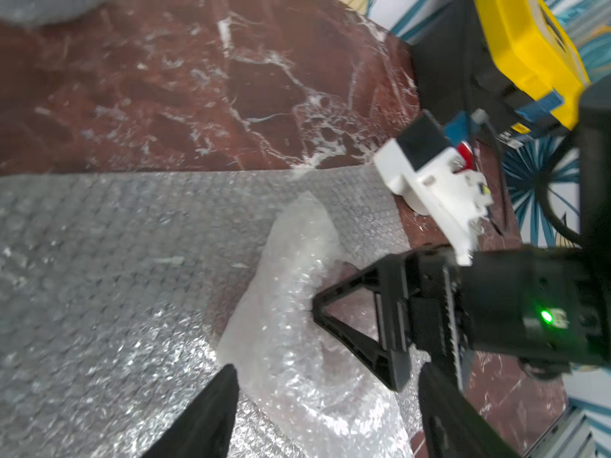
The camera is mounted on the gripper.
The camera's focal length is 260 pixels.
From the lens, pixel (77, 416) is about 0.170 m away.
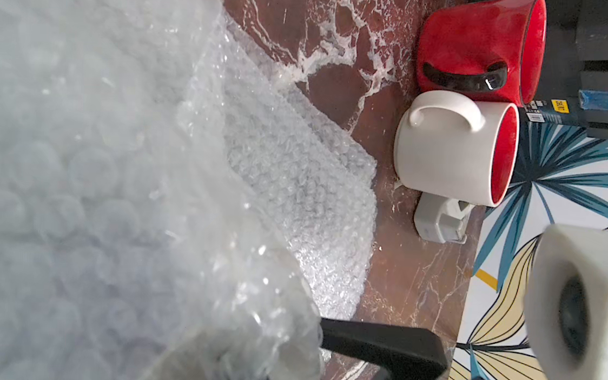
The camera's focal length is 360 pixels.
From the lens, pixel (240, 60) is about 0.195 m away.
